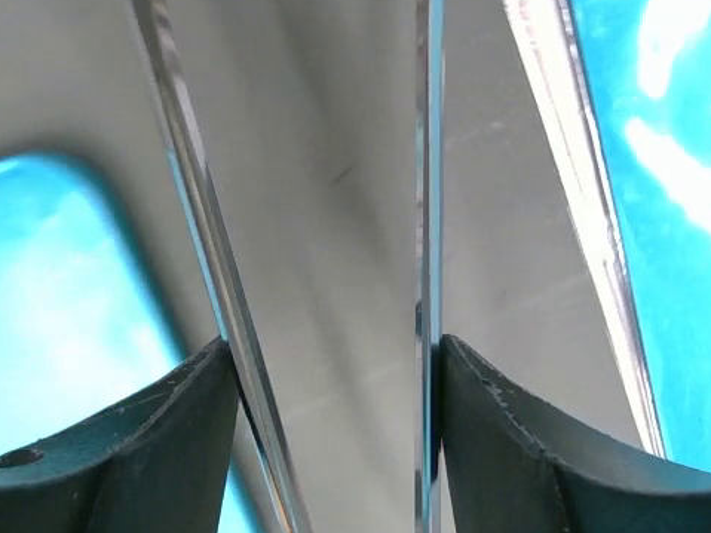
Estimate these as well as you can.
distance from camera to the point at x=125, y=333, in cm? approximately 19.6cm
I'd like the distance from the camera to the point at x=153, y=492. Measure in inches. approximately 3.2in
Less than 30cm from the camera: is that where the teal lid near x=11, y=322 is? yes
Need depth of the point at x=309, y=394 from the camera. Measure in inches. approximately 8.0in
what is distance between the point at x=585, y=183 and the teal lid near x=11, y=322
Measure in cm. approximately 19.2cm
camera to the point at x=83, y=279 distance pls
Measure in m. approximately 0.189m
